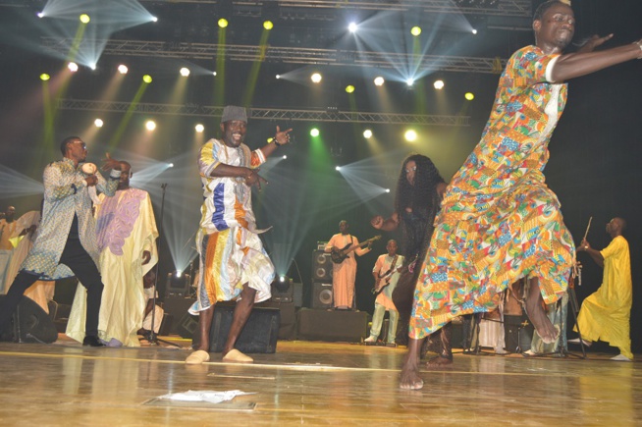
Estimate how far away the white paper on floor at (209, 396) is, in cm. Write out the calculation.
Edge pixels: (160, 395), (250, 394)
True span ≈ 30.7 cm
Apparent span = sqrt((250 - 160)^2 + (395 - 394)^2) = 90 px
Focal length ≈ 660 px
Depth = focal length * true span / apparent span = 660 * 30.7 / 90 = 225.1 cm
